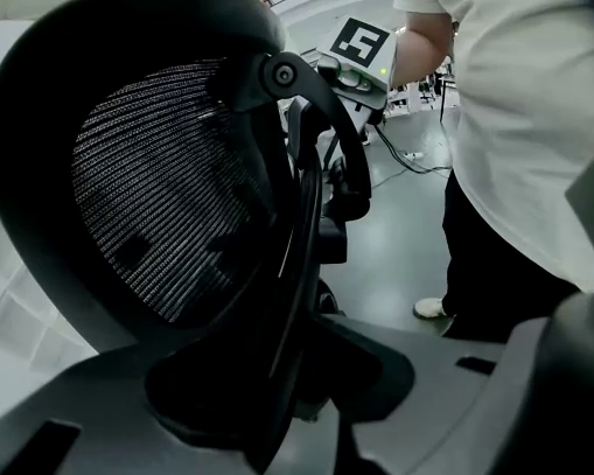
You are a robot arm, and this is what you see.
The depth of point [405, 298] is 97.2 centimeters.
The distance between the lens and point [376, 103] is 18.1 centimeters.
Looking through the camera, point [347, 85] is about 17.2 centimeters away.
Depth comparison of point [376, 299] and point [354, 104]: the farther is point [376, 299].
In camera coordinates, point [391, 293] has a depth of 102.6 centimeters.
Point [400, 262] has a depth from the camera of 114.0 centimeters.
